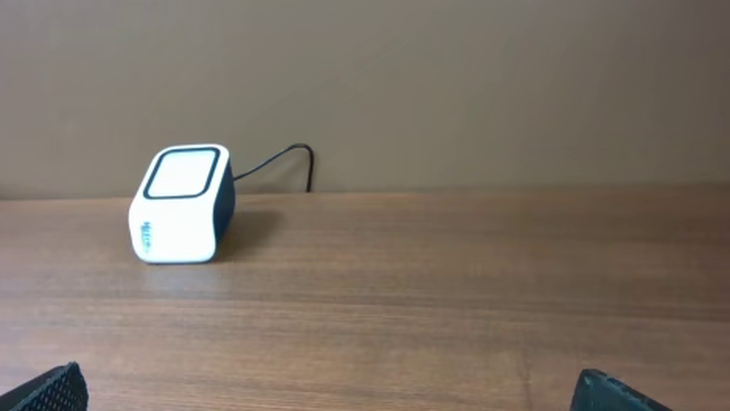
Of pixel [729, 178] and pixel [232, 368], which lies nearer to the camera? -> Pixel [232, 368]
Of pixel [170, 270] and pixel [245, 75], which lies nearer to the camera? -> Pixel [170, 270]
Please report the distance between the lens and pixel [377, 105]. Use centimeters. -> 59.1 centimeters
Report the point-to-point distance between pixel [245, 75] and pixel [133, 172]. Use centimeters. -> 21.5 centimeters
Estimate the real-world distance between pixel [377, 105] and pixel [21, 173]. Use centimeters. -> 51.0 centimeters
What's the z-distance of pixel [21, 173] from the camera (centimeters)? -> 67.4 centimeters
How much distance separates the camera from pixel [133, 172] (centimeters)? -> 65.9 centimeters
